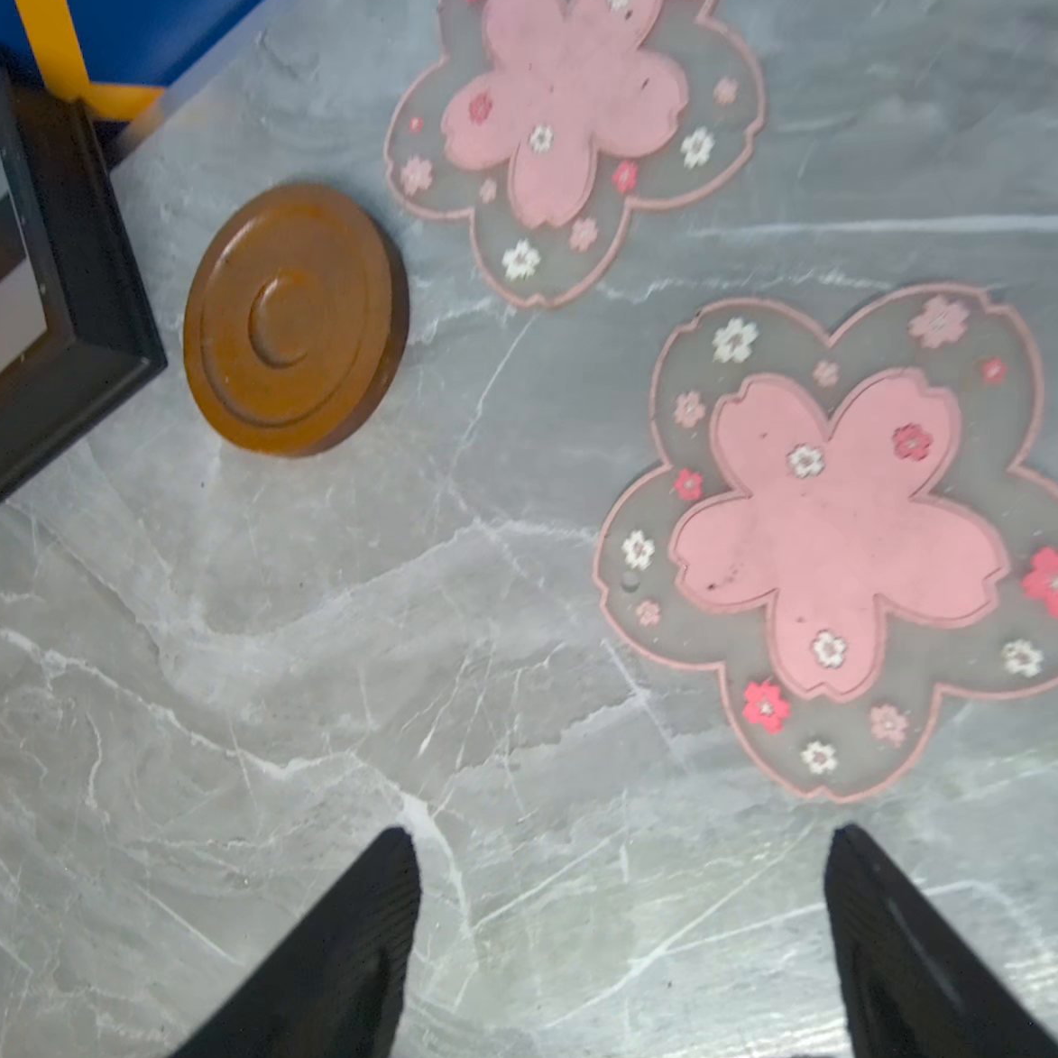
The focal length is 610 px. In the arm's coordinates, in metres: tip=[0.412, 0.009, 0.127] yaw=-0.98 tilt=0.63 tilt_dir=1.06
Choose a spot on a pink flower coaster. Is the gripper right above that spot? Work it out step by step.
Pink flower coaster: at (841, 553)
Going straight down, the gripper lands at: (719, 702)
Offset right in the picture ≈ 0.040 m
Offset up in the picture ≈ 0.047 m
Picture right, in the arm's axes = (cos(yaw), sin(yaw)) = (cos(-0.98), sin(-0.98)) = (0.557, -0.830)
Picture up, in the arm's axes = (-sin(yaw), cos(yaw)) = (0.830, 0.557)
Move = offset right · picture right + offset up · picture up = 0.040 · (0.557, -0.830) + 0.047 · (0.830, 0.557) = (0.061, -0.007) m
Goal = tip + move = (0.412, 0.009) + (0.061, -0.007) = (0.473, 0.002) m
Distance to move = √(0.061² + (-0.007)²) = 0.061 m
Lined up (within 0.02 m)? 0.061 ≥ 0.02, so no
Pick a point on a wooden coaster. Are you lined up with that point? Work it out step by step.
Wooden coaster: at (294, 316)
Going straight down, the gripper lands at: (719, 702)
Offset right in the picture ≈ -0.177 m
Offset up in the picture ≈ 0.144 m
Picture right, in the arm's axes = (cos(yaw), sin(yaw)) = (cos(-0.98), sin(-0.98)) = (0.557, -0.830)
Picture up, in the arm's axes = (-sin(yaw), cos(yaw)) = (0.830, 0.557)
Move = offset right · picture right + offset up · picture up = -0.177 · (0.557, -0.830) + 0.144 · (0.830, 0.557) = (0.021, 0.227) m
Goal = tip + move = (0.412, 0.009) + (0.021, 0.227) = (0.433, 0.236) m
Distance to move = √(0.021² + 0.227²) = 0.228 m
Lined up (within 0.02 m)? 0.228 ≥ 0.02, so no
